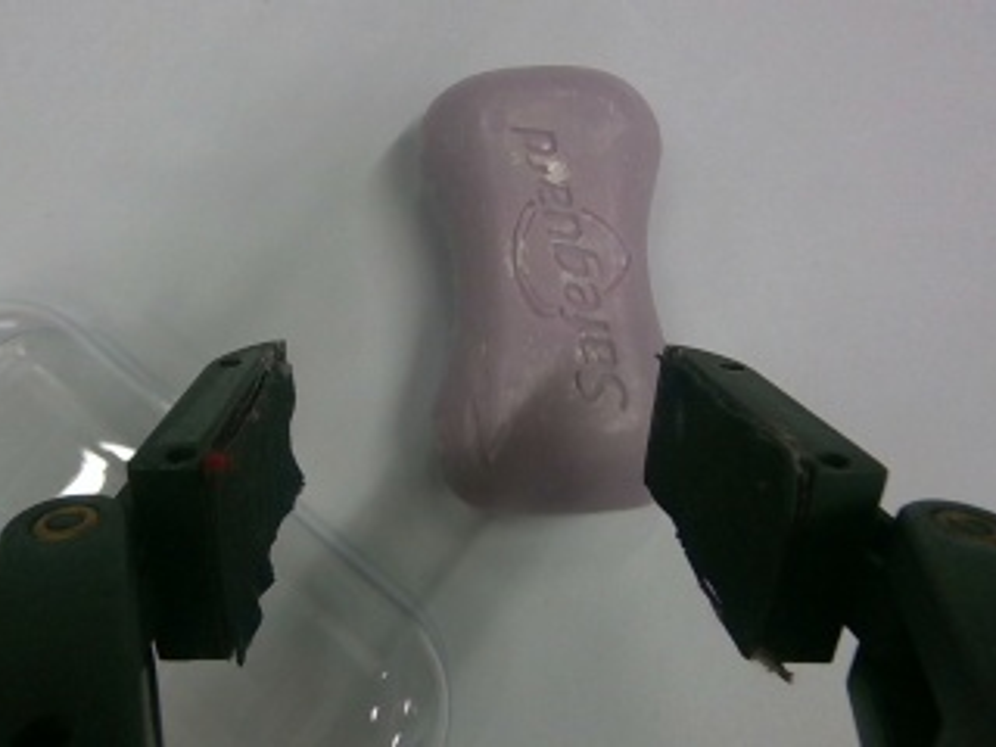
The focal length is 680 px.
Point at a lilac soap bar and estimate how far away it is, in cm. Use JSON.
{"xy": [540, 132], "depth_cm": 13.4}
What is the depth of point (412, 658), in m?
0.145
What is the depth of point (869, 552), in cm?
6.9
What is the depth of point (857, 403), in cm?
15.5
